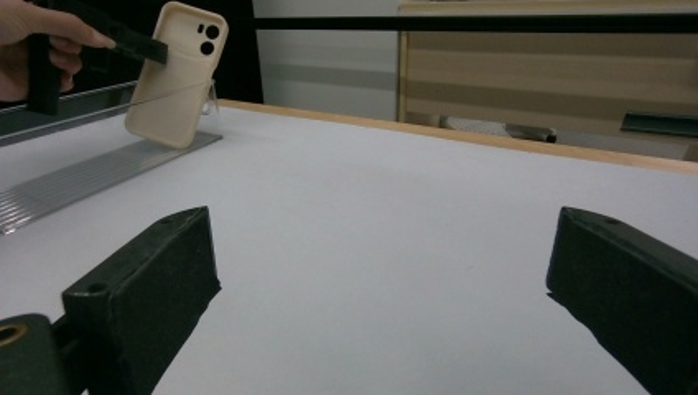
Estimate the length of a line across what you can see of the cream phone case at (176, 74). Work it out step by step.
Real size ~ 8.2 cm
Opposite edges: (145, 64), (209, 85)
Size in the image = sqrt((209 - 145)**2 + (85 - 64)**2) = 67 px
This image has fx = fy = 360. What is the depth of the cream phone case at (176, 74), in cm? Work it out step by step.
Depth = focal length * real size / size in the image = 360 * 8.2 / 67 = 44.1 cm
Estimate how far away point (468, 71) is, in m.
1.362
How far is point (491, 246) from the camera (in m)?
0.254
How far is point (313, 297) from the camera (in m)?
0.218
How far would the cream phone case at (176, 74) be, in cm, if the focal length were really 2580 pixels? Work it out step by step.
Depth = focal length * real size / size in the image = 2580 * 8.2 / 67 = 315.8 cm
